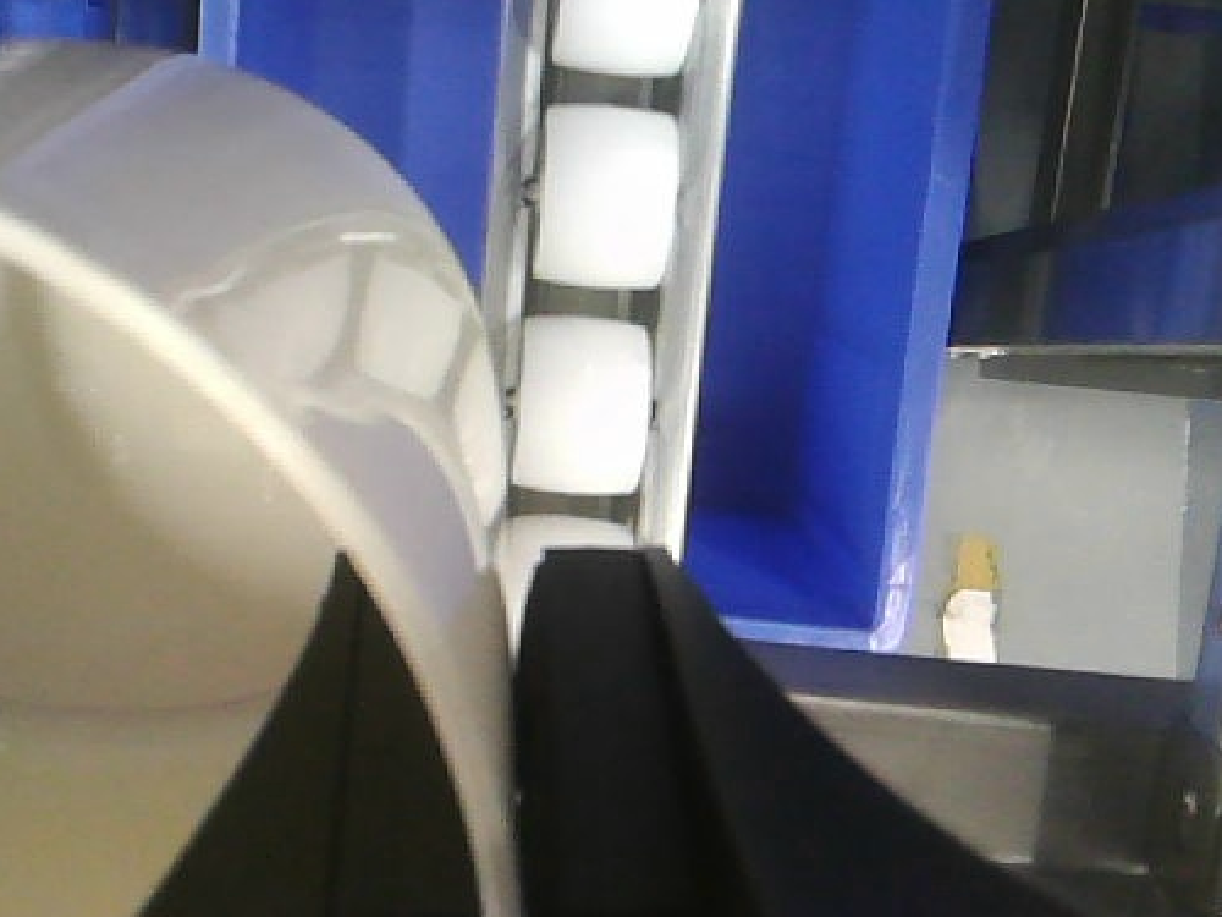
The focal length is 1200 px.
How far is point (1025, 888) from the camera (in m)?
0.07
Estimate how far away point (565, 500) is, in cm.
21.8
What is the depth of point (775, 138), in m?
0.69
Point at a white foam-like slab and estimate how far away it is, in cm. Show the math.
Position in the image: (612, 155)
Opposite edges: (601, 288), (615, 105)
Apparent span = sqrt((615 - 601)^2 + (288 - 105)^2) = 184 px
True span ≈ 3.2 cm
Depth = focal length * true span / apparent span = 1200 * 3.2 / 184 = 20.9 cm
